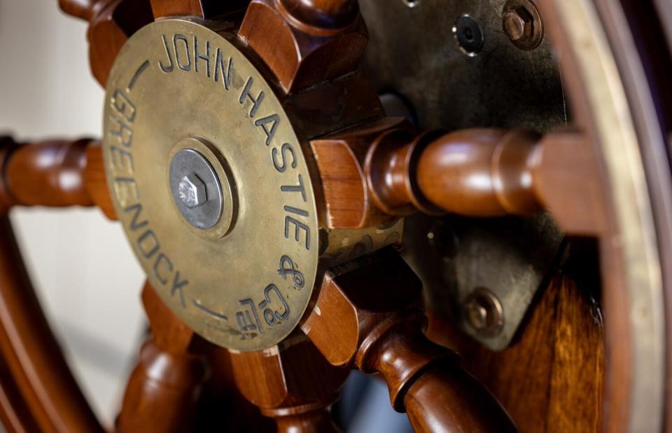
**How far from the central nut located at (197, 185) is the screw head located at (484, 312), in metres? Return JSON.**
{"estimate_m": 0.266}

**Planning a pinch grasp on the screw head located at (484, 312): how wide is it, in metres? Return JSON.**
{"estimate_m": 0.041}

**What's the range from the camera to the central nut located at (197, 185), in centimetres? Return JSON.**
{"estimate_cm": 86.2}

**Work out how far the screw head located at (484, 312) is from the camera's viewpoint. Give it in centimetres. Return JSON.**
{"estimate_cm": 98.0}

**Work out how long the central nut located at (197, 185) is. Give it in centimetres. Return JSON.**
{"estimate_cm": 6.6}

